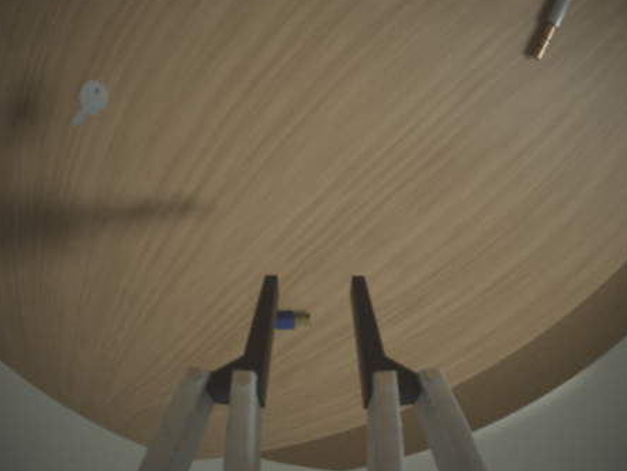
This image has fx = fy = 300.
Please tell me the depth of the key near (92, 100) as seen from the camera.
5.9 inches.
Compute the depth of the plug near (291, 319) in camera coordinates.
10.0 inches.
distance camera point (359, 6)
5.0 inches.
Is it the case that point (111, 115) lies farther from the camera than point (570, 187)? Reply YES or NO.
NO.
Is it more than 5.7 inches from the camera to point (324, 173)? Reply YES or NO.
YES.
